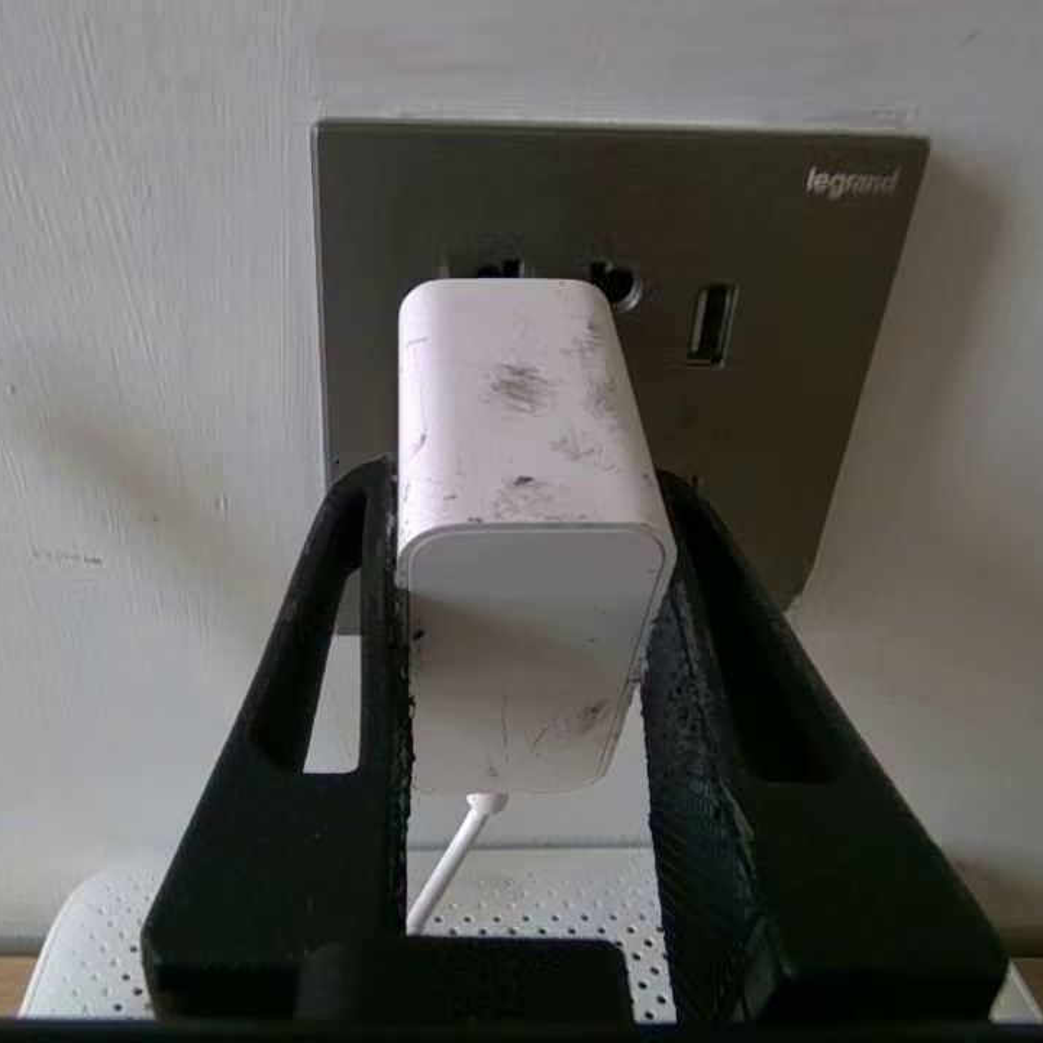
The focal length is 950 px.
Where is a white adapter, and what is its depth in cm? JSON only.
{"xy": [520, 433], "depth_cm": 10.5}
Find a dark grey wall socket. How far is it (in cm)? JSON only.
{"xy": [781, 348], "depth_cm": 14.7}
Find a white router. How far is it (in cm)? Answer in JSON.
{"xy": [91, 940], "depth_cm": 19.2}
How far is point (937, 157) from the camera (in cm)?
14.0
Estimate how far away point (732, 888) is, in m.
0.07
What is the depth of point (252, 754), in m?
0.08
